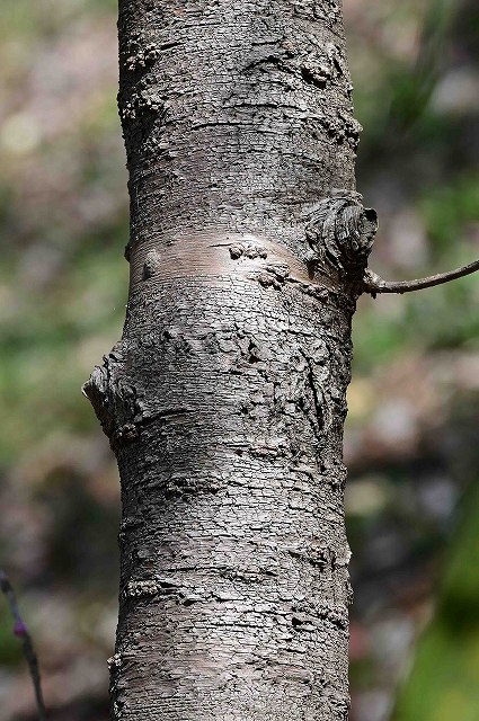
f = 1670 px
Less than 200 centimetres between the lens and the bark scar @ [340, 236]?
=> yes
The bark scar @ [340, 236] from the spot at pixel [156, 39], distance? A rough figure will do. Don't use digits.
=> sixteen centimetres
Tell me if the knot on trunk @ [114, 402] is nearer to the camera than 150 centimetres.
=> yes
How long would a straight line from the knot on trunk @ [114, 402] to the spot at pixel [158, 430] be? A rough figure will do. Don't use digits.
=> four centimetres
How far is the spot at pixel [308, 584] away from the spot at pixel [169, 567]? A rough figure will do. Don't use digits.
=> eight centimetres
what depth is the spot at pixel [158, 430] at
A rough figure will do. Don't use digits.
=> ninety-three centimetres
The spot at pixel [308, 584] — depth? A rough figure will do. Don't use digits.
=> ninety-one centimetres
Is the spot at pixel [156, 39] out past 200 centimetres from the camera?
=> no
